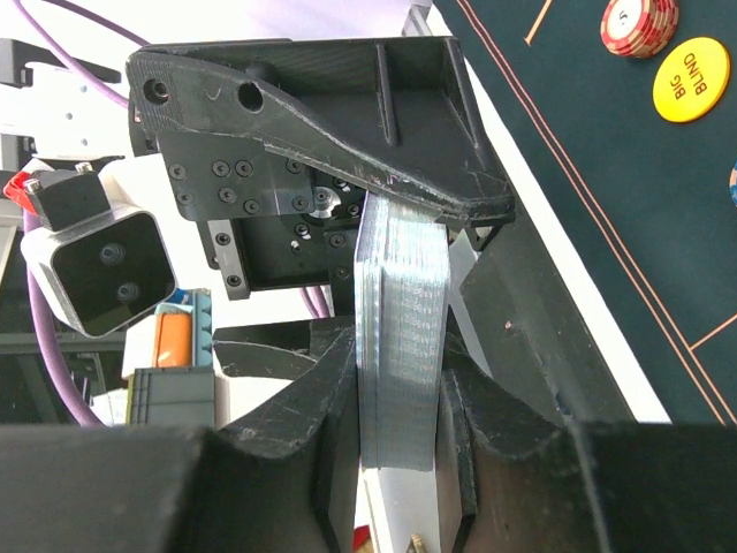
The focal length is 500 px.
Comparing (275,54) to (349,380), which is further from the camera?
(275,54)

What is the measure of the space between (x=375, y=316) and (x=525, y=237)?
14.50 inches

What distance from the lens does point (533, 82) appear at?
434 millimetres

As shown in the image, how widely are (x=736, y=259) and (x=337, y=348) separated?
25.4 cm

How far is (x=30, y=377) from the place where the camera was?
2.844 meters

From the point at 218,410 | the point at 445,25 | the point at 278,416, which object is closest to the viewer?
the point at 278,416

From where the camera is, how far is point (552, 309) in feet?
1.328

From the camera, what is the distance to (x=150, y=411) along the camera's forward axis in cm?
221.0

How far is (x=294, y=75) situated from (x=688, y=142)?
25.7 centimetres

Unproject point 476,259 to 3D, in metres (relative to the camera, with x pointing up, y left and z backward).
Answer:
(0.017, -0.113, -0.517)

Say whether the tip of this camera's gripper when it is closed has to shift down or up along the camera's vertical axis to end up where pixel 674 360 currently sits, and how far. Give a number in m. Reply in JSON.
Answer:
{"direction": "down", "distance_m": 0.034}

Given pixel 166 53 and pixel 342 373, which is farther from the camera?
pixel 166 53

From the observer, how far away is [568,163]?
1.283ft

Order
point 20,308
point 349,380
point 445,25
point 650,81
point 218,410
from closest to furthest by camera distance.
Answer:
point 349,380
point 650,81
point 445,25
point 218,410
point 20,308

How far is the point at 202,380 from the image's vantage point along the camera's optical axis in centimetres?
232.9

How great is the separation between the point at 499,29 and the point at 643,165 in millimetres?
245

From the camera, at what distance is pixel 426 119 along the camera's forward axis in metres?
0.140

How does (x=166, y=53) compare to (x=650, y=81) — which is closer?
(x=166, y=53)

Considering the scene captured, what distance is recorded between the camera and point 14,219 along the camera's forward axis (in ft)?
9.988

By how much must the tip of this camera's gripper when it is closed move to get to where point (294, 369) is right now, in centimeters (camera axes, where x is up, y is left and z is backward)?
(-2.0, 3.9, -5.8)

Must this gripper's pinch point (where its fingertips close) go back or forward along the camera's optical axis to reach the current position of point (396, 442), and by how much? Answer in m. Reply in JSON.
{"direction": "back", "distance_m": 0.030}

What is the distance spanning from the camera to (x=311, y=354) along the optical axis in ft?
0.654

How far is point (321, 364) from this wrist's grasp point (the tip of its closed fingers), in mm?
42

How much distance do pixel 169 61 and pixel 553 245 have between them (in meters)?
0.334

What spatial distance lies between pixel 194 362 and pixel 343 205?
8.614ft

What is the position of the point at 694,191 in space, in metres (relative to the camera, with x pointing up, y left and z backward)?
(0.051, -0.197, -0.285)

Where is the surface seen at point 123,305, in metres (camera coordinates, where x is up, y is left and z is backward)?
(-0.012, 0.097, -0.206)
